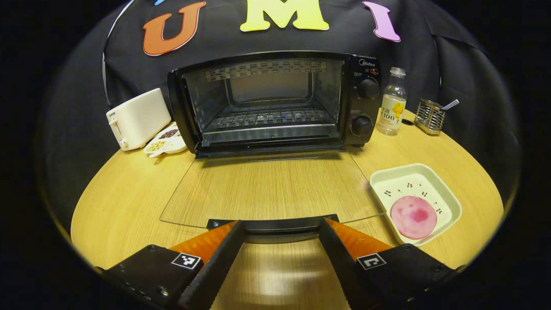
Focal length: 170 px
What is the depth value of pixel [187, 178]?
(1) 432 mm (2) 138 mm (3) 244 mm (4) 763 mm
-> 3
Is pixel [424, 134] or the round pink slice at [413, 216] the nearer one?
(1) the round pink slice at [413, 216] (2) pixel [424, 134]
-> 1
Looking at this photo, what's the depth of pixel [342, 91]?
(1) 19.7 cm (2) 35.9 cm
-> 1
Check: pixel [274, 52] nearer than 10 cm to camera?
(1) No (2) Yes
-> 1
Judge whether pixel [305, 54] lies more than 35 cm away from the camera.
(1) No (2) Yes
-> 1
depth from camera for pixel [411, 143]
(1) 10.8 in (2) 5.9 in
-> 1
